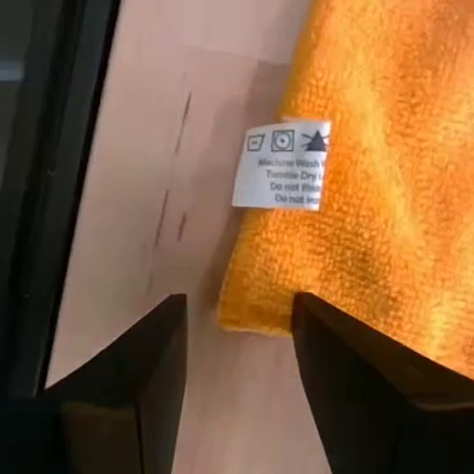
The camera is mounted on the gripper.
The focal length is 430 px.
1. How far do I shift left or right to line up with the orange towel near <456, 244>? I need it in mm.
For the orange towel near <456, 244>: 49 millimetres to the right.
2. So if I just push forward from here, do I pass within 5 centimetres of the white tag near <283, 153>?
Yes
